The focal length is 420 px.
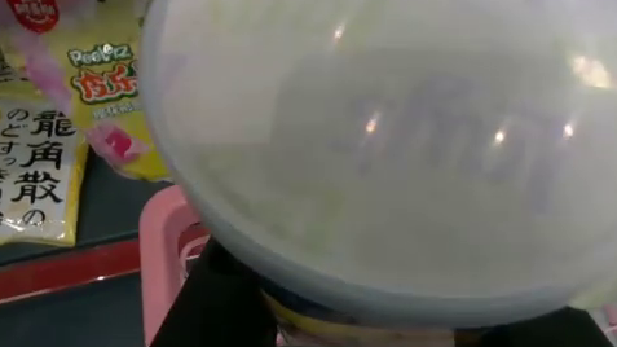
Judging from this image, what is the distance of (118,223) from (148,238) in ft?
0.84

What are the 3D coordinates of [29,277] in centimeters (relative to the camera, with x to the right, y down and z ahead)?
(-27.5, 10.2, 43.0)

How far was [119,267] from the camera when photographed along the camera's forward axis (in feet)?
1.47

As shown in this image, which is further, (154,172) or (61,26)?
(154,172)

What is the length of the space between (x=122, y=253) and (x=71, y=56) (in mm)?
198

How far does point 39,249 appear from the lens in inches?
16.73

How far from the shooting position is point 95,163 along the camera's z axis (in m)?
0.47

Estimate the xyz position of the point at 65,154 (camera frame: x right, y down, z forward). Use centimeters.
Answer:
(-25.3, -2.0, 45.0)

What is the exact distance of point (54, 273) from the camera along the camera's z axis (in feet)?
1.43

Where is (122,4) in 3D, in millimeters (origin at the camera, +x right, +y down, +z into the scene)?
(-143, -131, 329)

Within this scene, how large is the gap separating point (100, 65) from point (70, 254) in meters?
0.20

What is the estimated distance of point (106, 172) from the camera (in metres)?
0.46

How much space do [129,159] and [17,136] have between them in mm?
135

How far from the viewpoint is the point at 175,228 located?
220 millimetres

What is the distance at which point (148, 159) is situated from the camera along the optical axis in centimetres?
42.6

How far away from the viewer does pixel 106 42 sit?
13.35 inches

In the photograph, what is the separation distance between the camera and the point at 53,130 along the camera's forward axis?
18.25 inches

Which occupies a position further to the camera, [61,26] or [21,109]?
[21,109]

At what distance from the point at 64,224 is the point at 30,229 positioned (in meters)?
0.03

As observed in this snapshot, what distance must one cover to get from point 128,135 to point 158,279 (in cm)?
23.6
